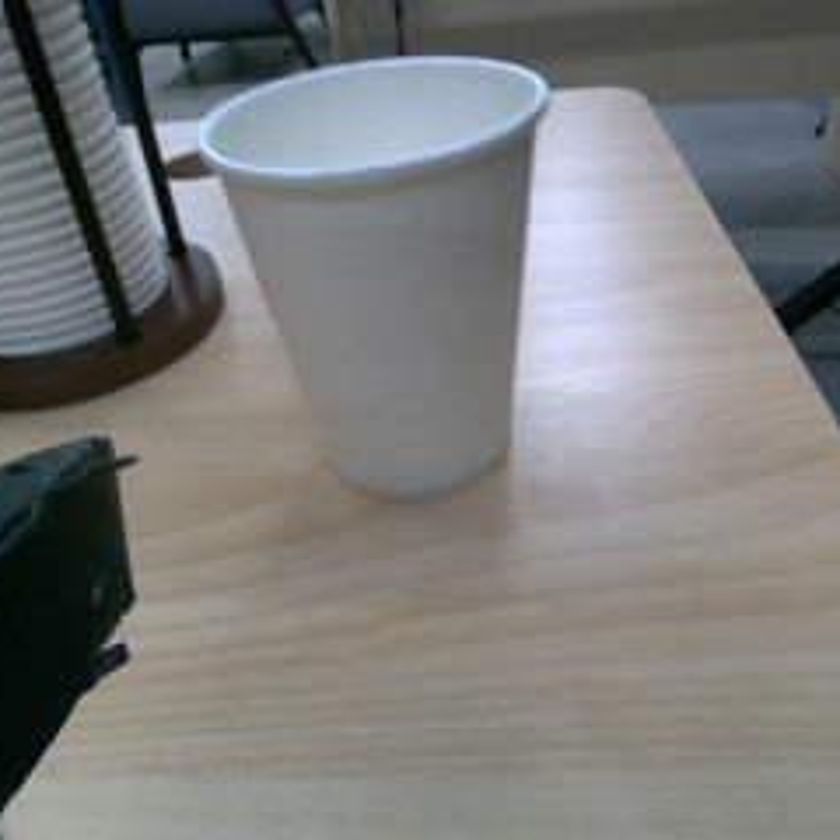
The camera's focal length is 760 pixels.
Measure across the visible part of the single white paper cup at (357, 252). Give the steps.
True size ≈ 10.5 cm
Opposite edges: (333, 467), (379, 60)
Size in the image = √((379 - 333)² + (467 - 60)²) = 410 px
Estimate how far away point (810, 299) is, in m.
1.34
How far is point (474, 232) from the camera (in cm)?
15.1
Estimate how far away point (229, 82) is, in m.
3.25
